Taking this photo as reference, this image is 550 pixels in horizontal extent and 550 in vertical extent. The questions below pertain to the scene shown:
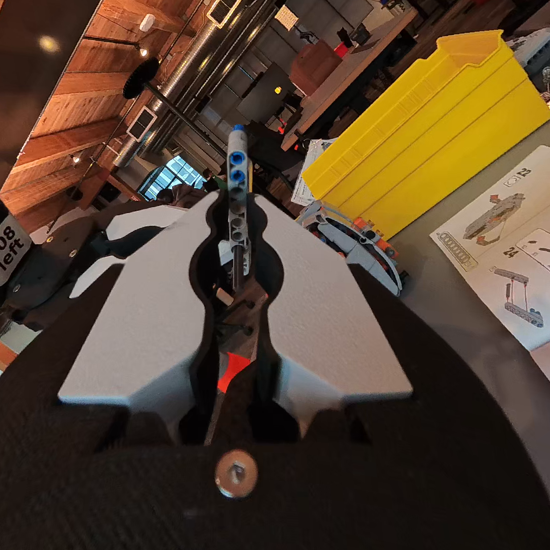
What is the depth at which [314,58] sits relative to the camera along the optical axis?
246.2cm

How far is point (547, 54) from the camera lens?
1.366ft

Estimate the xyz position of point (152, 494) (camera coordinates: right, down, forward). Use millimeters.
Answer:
(-17, 29, 52)

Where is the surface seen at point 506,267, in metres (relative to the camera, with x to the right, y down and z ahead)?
(0.154, -0.009, 0.262)

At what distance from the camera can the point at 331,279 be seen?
9.2 centimetres

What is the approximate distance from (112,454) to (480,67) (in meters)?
0.415

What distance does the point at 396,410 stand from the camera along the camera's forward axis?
0.068 metres

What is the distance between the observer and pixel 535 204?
0.294 meters

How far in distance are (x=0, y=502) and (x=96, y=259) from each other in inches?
7.69

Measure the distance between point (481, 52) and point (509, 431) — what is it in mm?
455

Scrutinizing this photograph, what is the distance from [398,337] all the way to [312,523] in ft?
0.131

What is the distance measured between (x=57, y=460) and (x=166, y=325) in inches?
1.15

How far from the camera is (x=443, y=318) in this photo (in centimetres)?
30.6

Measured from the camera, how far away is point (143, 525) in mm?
49

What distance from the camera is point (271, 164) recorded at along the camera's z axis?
226.2 centimetres

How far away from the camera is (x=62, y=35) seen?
2.347 m

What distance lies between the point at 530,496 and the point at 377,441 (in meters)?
0.021

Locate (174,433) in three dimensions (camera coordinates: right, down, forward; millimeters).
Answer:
(-22, 32, 79)
